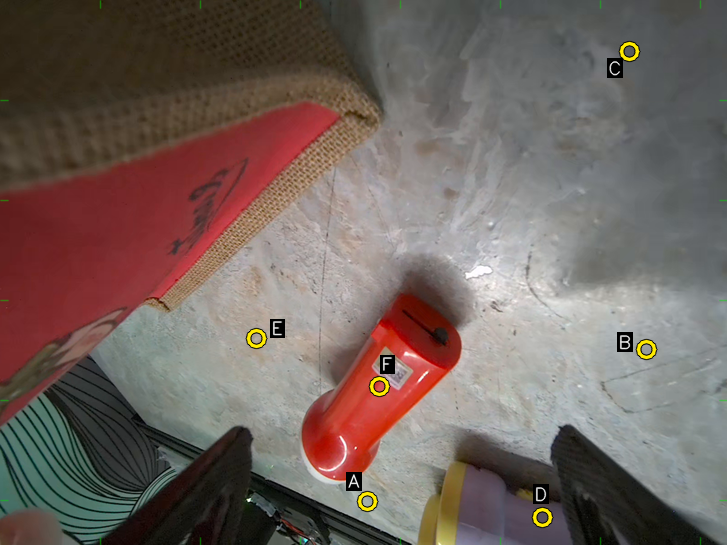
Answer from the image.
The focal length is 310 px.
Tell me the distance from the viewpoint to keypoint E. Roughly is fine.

234 mm

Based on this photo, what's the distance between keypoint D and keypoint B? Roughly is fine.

99 mm

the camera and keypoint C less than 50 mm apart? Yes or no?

No

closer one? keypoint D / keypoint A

Keypoint D

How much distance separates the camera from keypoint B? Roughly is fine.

102 mm

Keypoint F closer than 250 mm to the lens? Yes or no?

Yes

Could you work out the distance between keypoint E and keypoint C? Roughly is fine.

238 mm

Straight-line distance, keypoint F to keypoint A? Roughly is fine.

208 mm

